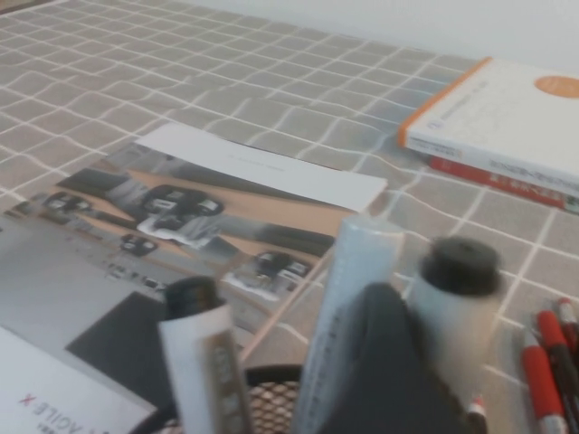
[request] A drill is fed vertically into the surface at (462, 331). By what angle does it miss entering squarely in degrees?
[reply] Roughly 73°.
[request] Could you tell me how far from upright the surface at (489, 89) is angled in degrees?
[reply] Roughly 89°.
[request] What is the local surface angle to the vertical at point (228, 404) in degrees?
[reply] Roughly 30°.
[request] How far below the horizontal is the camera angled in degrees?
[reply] Roughly 35°.
